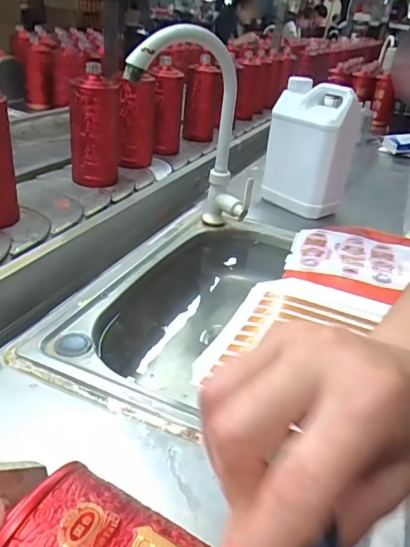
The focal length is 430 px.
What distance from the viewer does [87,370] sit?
435mm

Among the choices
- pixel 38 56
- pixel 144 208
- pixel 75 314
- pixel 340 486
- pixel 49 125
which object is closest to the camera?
pixel 340 486

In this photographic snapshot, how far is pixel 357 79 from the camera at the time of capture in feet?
6.332

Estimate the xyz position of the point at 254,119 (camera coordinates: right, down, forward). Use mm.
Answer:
(170, -525, 1478)

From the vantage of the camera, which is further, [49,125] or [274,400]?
[49,125]

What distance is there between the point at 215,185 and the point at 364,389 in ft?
2.071

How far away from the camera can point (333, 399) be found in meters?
0.143

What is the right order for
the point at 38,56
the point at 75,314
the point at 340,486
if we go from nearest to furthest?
1. the point at 340,486
2. the point at 75,314
3. the point at 38,56

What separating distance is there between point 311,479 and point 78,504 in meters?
0.095

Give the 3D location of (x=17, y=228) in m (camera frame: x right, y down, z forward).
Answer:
(-0.274, -0.066, 0.635)

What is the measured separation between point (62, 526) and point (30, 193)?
671mm

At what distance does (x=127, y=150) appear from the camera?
0.900 metres

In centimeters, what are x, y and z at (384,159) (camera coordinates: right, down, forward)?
(58.9, -37.4, 141.8)

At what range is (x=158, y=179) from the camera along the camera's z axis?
0.896 m

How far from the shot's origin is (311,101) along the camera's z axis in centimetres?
83.6

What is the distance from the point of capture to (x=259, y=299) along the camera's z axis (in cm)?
56.4

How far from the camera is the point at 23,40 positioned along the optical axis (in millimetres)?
1509

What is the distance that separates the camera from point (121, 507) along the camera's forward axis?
178 mm

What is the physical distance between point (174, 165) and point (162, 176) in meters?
0.079

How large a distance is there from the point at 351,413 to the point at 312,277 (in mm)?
502

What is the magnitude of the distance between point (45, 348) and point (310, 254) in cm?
41.9

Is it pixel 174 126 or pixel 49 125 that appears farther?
pixel 49 125

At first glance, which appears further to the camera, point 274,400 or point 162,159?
point 162,159
